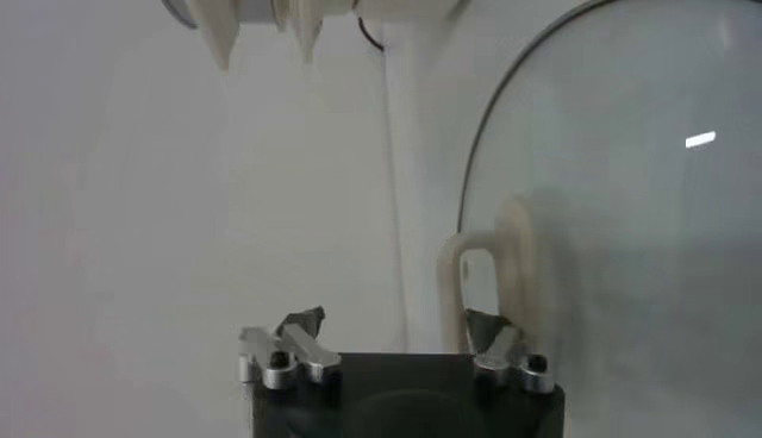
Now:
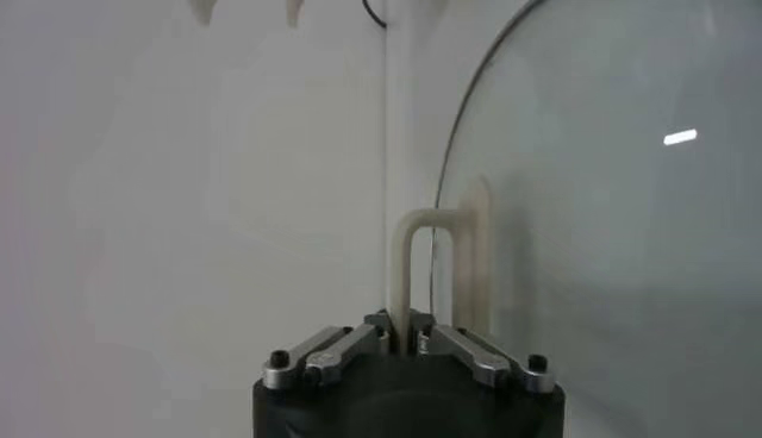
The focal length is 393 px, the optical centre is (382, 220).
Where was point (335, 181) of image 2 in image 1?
[346, 203]
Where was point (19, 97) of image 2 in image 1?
[30, 146]
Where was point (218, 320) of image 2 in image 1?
[241, 352]
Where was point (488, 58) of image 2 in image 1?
[506, 81]
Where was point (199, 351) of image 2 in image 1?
[225, 385]
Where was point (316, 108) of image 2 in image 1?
[321, 133]
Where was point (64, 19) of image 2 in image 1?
[70, 67]
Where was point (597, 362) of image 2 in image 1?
[657, 373]
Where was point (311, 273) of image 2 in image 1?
[330, 296]
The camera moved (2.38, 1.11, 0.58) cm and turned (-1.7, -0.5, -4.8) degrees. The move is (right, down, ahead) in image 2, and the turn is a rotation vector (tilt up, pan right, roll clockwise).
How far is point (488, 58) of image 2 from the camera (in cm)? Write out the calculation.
Match in image 1: (506, 81)
Lens distortion: small
With the camera's turn undone = (506, 81) rotated by (1.7, 0.5, 4.8) degrees = (523, 79)
Parallax in x = 523 - 488 = 35 px
Pixels from centre = 523 - 382 = 141 px
Depth = (focal length × move right - pixels from centre × move ahead) / parallax = (393 × 2.38 - 141 × 0.58) / 35 = (935.34 - 81.78) / 35 = 853.56 / 35 = 24.4 cm
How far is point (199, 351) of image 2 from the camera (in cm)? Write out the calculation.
Match in image 1: (225, 385)
Lens distortion: small
With the camera's turn undone = (225, 385) rotated by (1.7, 0.5, 4.8) degrees = (218, 358)
Parallax in x = 218 - 199 = 19 px
Pixels from centre = 218 - 382 = -164 px
Depth = (focal length × move right - pixels from centre × move ahead) / parallax = (393 × 2.38 - (-164) × 0.58) / 19 = (935.34 - (-95.12)) / 19 = 1030.46 / 19 = 54.2 cm
